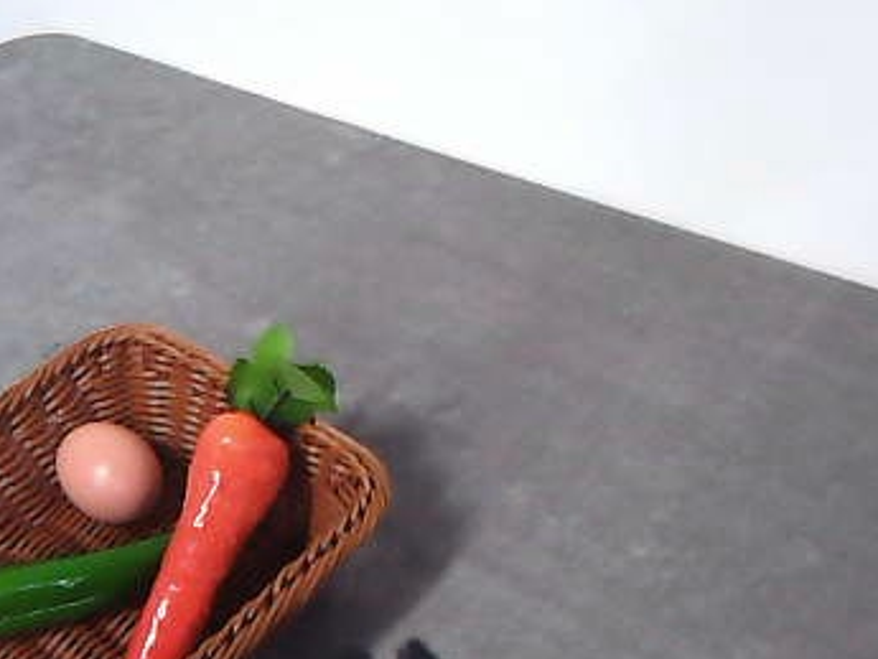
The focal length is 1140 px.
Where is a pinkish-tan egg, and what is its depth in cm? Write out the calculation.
Position in the image: (108, 466)
Endpoints: (57, 473), (161, 473)
Apparent span = 161 - 57 = 104 px
True span ≈ 4.8 cm
Depth = focal length × true span / apparent span = 1140 × 4.8 / 104 = 52.6 cm
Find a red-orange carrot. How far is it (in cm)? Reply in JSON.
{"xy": [243, 456], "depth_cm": 48.6}
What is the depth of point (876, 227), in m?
0.630
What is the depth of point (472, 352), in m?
0.635
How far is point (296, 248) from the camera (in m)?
0.720
